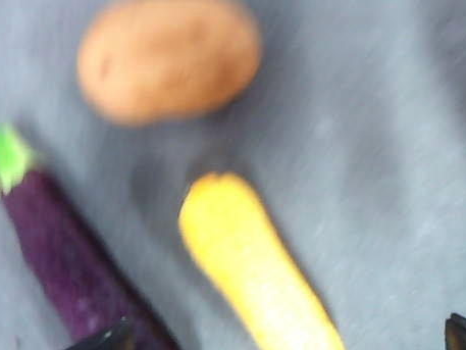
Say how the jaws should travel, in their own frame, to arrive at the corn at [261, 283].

left: 0.6 inches, then down: 1.2 inches, then forward: 3.8 inches

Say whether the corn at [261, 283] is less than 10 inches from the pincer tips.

yes

